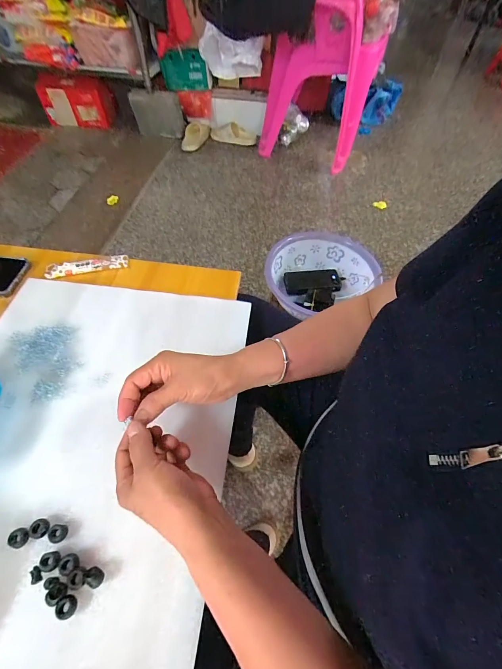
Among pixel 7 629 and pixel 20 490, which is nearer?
pixel 7 629

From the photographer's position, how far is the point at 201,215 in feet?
4.230

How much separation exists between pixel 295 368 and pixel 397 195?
144.2 centimetres

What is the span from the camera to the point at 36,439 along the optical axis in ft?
1.232

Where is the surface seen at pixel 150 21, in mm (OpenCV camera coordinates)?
(-397, -1238, 1224)

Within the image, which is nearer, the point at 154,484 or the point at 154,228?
the point at 154,484

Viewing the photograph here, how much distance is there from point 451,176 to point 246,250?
3.674 ft

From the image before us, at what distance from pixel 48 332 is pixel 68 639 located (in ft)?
1.126

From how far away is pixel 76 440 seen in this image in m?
0.378

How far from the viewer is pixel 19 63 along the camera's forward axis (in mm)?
1374

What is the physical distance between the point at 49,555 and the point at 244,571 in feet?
0.684

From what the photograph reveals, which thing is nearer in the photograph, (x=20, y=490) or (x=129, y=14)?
(x=20, y=490)

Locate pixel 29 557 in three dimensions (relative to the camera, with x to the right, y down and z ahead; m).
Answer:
(-0.226, 0.228, 0.316)

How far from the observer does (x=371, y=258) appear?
2.795ft

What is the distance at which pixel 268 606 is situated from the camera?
23.0cm

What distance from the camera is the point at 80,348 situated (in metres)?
0.441

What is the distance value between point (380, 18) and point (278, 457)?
164.6cm

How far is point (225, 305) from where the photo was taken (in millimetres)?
502

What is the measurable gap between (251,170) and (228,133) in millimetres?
202

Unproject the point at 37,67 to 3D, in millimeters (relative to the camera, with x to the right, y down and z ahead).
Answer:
(-958, -1199, 1393)

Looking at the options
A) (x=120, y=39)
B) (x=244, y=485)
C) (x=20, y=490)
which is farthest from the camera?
(x=120, y=39)

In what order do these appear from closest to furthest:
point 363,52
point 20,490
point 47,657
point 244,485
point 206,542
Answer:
point 206,542 → point 47,657 → point 20,490 → point 244,485 → point 363,52

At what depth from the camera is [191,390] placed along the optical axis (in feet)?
1.077
